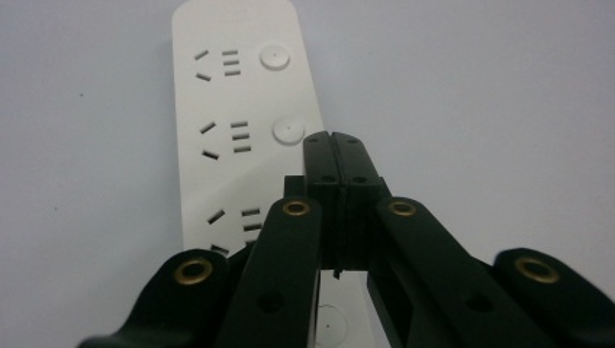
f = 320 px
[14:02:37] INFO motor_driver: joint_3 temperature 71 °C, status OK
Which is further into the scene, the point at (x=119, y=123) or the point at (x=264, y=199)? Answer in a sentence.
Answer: It would be the point at (x=119, y=123).
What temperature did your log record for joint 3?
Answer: The log recorded 71 °C for joint 3.
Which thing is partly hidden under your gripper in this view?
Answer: A white power strip is partly hidden under the gripper.
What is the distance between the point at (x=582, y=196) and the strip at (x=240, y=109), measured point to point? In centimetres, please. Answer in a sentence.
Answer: I get 20.0 centimeters.
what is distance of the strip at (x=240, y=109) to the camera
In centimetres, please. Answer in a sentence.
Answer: The strip at (x=240, y=109) sits about 14.9 centimeters away.
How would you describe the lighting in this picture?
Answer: The lighting is soft and rather dim, with no harsh shadows.
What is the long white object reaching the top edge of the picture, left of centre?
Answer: A power strip
